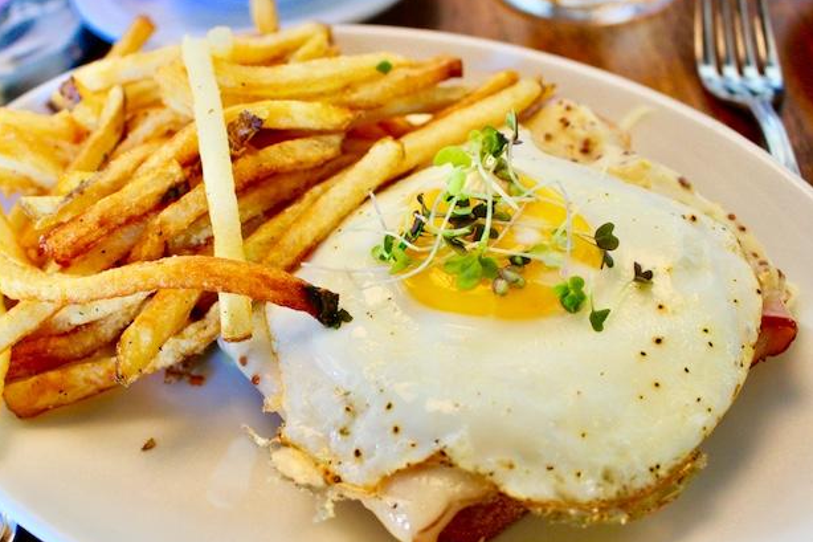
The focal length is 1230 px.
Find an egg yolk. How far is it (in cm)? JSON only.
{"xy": [532, 271], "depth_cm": 27.9}
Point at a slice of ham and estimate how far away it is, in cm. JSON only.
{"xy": [775, 329], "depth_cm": 29.2}
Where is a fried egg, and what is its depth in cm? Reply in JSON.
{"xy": [526, 353], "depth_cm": 27.1}
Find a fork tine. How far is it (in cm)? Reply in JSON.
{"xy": [764, 29], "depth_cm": 43.3}
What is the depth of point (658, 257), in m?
0.29
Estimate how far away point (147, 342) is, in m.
0.29
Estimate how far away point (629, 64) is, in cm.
45.7
